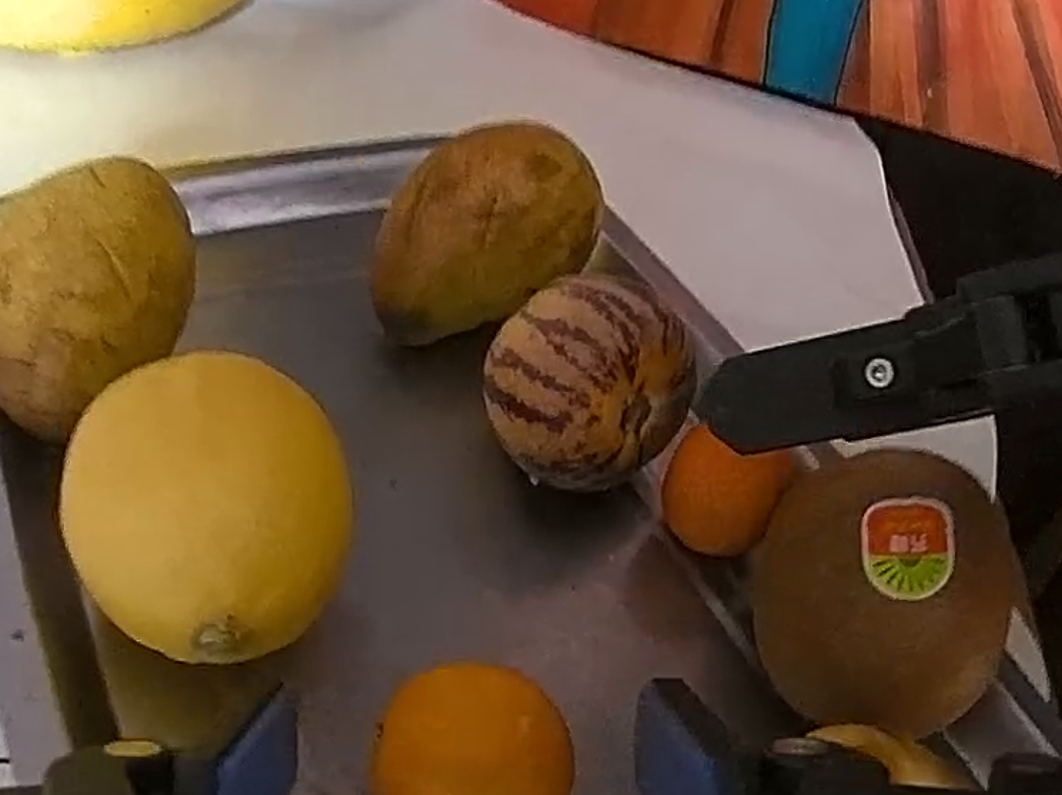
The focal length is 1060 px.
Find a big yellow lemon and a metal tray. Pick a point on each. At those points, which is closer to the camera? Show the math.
Big yellow lemon: at (205, 489), depth ≈ 17.9 cm
Metal tray: at (578, 591), depth ≈ 23.8 cm
Comparison: 17.9 < 23.8
Answer: big yellow lemon
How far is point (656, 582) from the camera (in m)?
0.244
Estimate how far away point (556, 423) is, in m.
0.235
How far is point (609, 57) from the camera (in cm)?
49.3
